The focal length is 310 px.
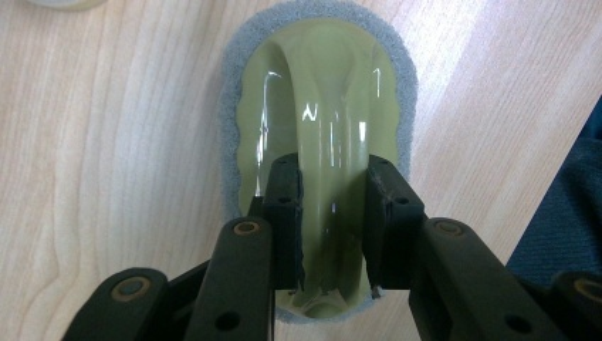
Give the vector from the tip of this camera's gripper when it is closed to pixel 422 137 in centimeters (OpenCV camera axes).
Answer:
(5.6, -2.6, 5.2)

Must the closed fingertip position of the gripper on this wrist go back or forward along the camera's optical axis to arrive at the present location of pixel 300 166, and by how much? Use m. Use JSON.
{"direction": "back", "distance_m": 0.021}

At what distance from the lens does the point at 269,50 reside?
100 millimetres

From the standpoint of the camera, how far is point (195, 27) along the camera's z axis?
153 mm

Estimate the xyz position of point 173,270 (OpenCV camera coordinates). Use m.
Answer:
(-0.074, 0.058, 0.179)

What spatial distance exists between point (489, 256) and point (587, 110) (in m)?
0.161

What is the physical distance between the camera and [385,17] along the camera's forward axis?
0.503 feet

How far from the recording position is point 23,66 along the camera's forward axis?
15.6 centimetres

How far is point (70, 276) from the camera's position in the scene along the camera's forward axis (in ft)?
0.588

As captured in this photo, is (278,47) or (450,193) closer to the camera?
(278,47)

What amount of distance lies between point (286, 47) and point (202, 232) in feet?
0.395

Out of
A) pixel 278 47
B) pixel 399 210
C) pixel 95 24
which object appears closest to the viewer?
pixel 399 210

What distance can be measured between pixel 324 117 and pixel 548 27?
14.7 cm

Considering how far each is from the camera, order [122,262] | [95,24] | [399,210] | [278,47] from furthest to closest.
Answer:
[122,262] → [95,24] → [278,47] → [399,210]

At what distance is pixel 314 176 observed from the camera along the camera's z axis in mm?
91

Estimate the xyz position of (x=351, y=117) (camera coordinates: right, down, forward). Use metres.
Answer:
(0.015, -0.016, 0.092)

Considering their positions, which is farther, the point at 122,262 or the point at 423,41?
the point at 122,262

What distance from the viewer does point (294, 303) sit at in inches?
3.84

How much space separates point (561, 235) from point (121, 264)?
286 mm

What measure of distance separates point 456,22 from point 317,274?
14.3 centimetres

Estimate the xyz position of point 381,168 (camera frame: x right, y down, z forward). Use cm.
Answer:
(2.5, -0.1, 9.5)

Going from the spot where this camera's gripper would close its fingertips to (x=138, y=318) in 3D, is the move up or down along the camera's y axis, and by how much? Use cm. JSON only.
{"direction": "down", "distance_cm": 1.7}

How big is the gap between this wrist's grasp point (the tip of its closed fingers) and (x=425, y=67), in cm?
9.3

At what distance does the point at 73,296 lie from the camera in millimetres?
182

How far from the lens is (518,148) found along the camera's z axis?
0.168 meters

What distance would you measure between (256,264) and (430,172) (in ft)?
0.447
